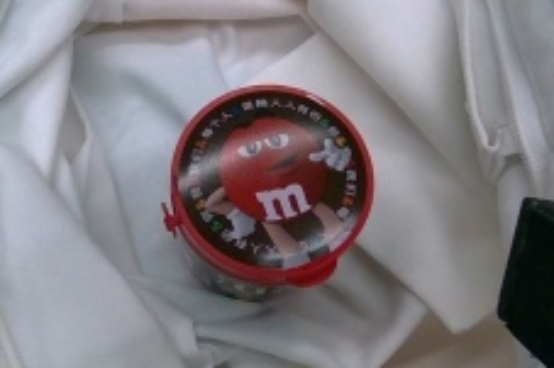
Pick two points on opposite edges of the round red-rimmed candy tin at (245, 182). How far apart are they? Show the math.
Actual size ≈ 6.2 cm
Edge pixels: (176, 148), (355, 237)
Apparent size = √((355 − 176)² + (237 − 148)²) = 200 px
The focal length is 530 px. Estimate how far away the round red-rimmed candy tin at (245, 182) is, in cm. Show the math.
Depth = focal length × actual size ÷ apparent size = 530 × 6.2 ÷ 200 = 16.4 cm
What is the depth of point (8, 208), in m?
0.187
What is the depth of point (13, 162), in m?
0.198
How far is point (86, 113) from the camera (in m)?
0.261
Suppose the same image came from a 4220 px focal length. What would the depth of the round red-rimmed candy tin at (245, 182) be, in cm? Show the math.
Depth = focal length × actual size ÷ apparent size = 4220 × 6.2 ÷ 200 = 130.8 cm
